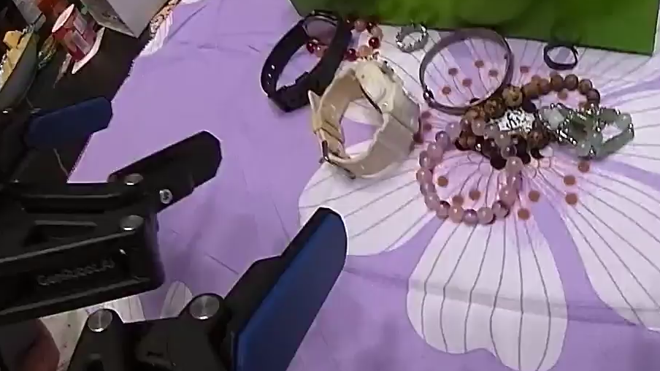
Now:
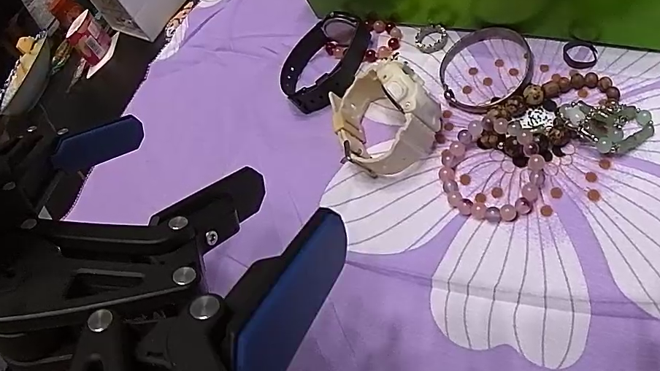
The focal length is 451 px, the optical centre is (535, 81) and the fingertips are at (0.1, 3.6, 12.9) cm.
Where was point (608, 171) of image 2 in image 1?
[587, 174]
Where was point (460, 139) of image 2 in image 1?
[438, 140]
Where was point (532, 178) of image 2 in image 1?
[510, 181]
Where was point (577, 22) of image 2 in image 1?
[560, 23]
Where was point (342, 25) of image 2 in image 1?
[322, 23]
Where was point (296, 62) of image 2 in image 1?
[276, 60]
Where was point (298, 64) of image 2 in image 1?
[279, 62]
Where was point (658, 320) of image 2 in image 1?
[636, 326]
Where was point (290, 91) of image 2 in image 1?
[271, 89]
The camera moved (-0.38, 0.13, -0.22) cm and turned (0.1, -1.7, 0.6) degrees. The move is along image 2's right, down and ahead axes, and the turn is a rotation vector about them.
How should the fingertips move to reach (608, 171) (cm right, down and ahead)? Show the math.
In image 1: (587, 174)
Lens distortion: small
Without the rotation = (587, 174) rotated by (-0.1, 1.7, -0.6) degrees = (602, 175)
Parallax in x = 602 - 608 = -6 px, too small to triangulate
Depth by eye ≈ 22.5 cm
Right of the camera = (x - centre x) · depth / focal length = (608 - 535) · 22.5 / 451 = 3.6 cm
Down from the camera = (y - centre y) · depth / focal length = (171 - 81) · 22.5 / 451 = 4.5 cm
From the fingertips = (right, down, depth) - fingertips = (3.6, 4.5, 22.5) - (0.1, 3.6, 12.9) = (3.5, 0.9, 9.6) cm
Would closing now pinch that exact spot? no
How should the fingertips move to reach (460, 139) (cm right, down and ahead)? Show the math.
In image 1: (438, 140)
Lens distortion: small
Without the rotation = (438, 140) rotated by (-0.1, 1.7, -0.6) degrees = (453, 141)
Parallax in x = 453 - 460 = -7 px, too small to triangulate
Depth by eye ≈ 23.8 cm
Right of the camera = (x - centre x) · depth / focal length = (460 - 535) · 23.8 / 451 = -4.0 cm
Down from the camera = (y - centre y) · depth / focal length = (139 - 81) · 23.8 / 451 = 3.1 cm
From the fingertips = (right, down, depth) - fingertips = (-4.0, 3.1, 23.8) - (0.1, 3.6, 12.9) = (-4.1, -0.5, 10.9) cm
Would closing now pinch that exact spot? no
